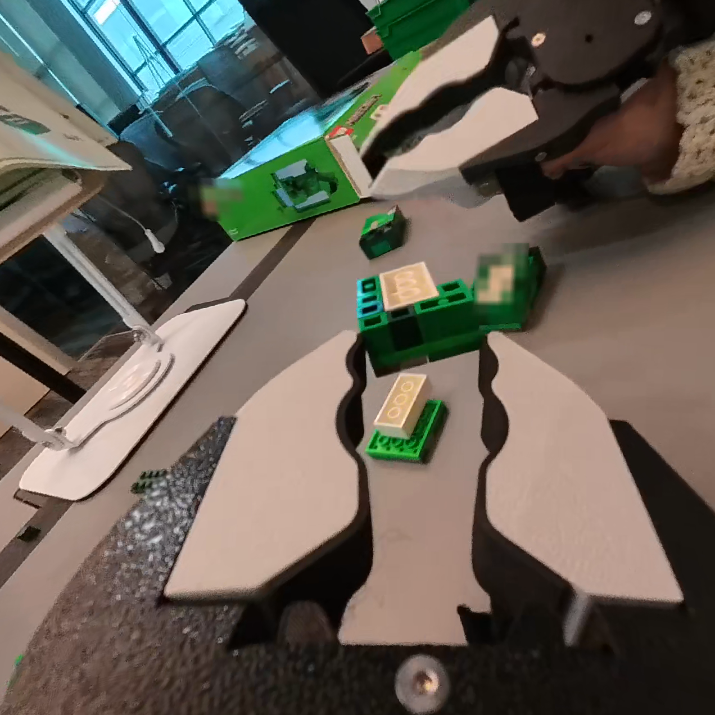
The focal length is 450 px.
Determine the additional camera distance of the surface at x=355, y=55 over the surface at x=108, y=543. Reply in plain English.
The surface at x=355, y=55 is more remote from the camera than the surface at x=108, y=543 by 138.8cm.

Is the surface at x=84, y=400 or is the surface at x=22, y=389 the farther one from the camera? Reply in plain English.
Of the surface at x=84, y=400 and the surface at x=22, y=389, the one farther from the camera is the surface at x=22, y=389.

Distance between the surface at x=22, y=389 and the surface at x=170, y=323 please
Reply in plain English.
Taking depth into account, the surface at x=22, y=389 and the surface at x=170, y=323 are 351.3cm apart.

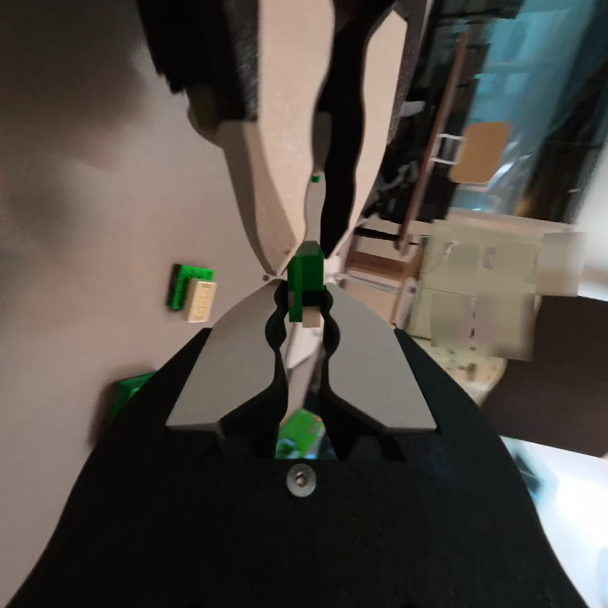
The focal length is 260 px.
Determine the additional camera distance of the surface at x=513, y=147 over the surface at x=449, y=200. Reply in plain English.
The surface at x=513, y=147 is more remote from the camera than the surface at x=449, y=200 by 85.3cm.

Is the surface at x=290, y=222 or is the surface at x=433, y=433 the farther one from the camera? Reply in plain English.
Of the surface at x=290, y=222 and the surface at x=433, y=433, the one farther from the camera is the surface at x=290, y=222.

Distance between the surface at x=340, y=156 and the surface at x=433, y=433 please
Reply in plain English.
Taking depth into account, the surface at x=340, y=156 and the surface at x=433, y=433 are 10.5cm apart.

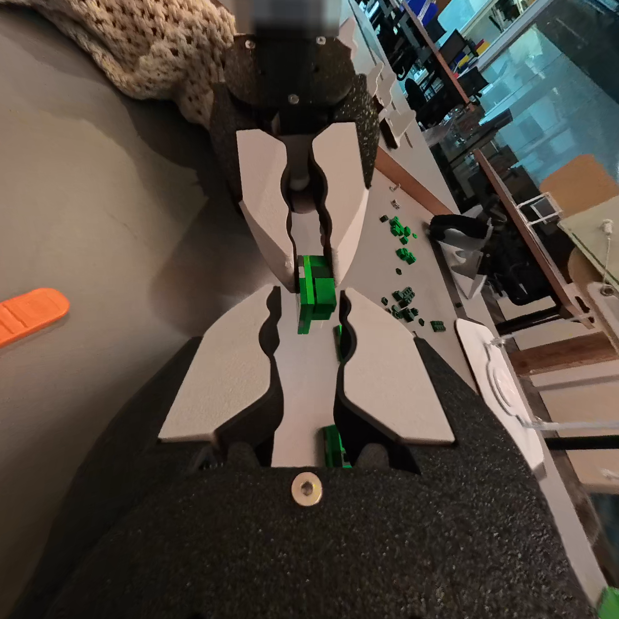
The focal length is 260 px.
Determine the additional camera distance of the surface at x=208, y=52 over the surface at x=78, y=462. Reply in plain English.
The surface at x=208, y=52 is more remote from the camera than the surface at x=78, y=462 by 7.1cm.

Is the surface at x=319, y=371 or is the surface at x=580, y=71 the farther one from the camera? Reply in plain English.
Of the surface at x=319, y=371 and the surface at x=580, y=71, the one farther from the camera is the surface at x=580, y=71.

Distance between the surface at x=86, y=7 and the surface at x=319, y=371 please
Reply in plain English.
Taking depth into account, the surface at x=86, y=7 and the surface at x=319, y=371 are 28.5cm apart.

